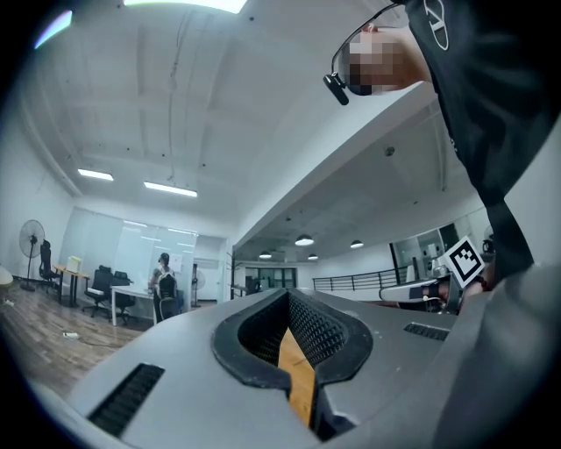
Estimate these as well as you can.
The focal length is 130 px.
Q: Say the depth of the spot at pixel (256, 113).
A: 7.0 ft
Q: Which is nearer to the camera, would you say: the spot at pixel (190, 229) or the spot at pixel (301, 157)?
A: the spot at pixel (301, 157)
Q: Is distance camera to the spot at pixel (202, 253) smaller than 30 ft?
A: yep
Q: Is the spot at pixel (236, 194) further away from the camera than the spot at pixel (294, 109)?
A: yep
